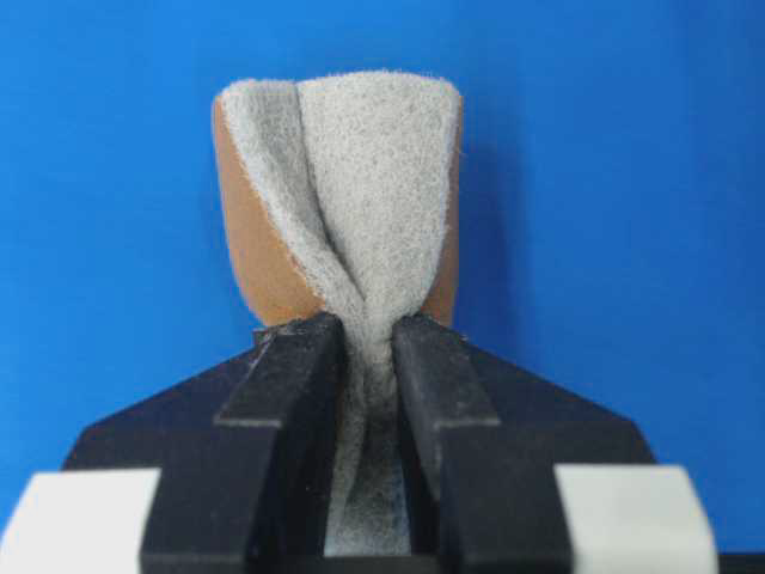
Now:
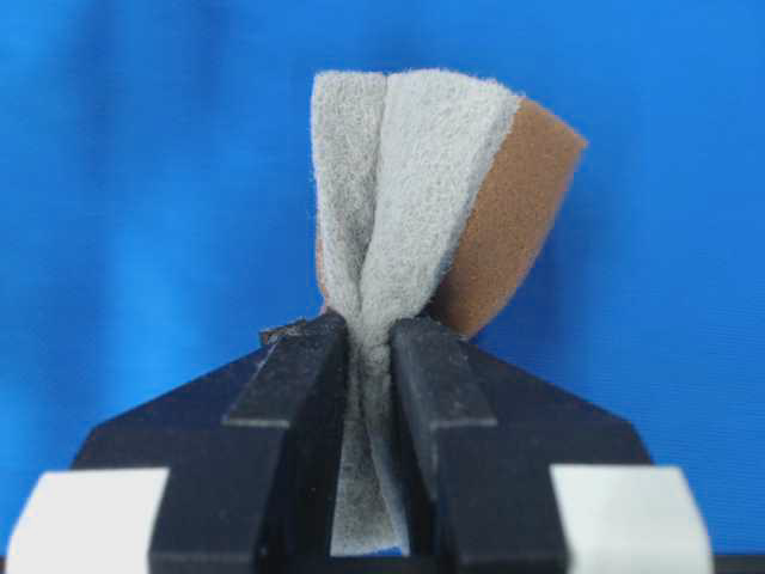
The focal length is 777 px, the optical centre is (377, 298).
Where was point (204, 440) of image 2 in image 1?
on the gripper
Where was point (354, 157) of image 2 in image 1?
moved
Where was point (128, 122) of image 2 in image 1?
out of view
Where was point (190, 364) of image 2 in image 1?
out of view
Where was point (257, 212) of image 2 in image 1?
out of view
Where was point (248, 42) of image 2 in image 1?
out of view
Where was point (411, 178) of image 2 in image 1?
moved
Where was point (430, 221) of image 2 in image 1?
moved
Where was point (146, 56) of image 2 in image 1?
out of view
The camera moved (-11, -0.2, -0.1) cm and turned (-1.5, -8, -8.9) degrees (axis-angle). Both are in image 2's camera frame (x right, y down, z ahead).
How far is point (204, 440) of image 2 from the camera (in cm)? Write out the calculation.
Match in image 1: it moves with the camera, so can't triangulate
Depth ≈ 7.8 cm
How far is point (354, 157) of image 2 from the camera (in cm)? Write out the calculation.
Match in image 1: it moved, so can't triangulate
Depth ≈ 15.9 cm
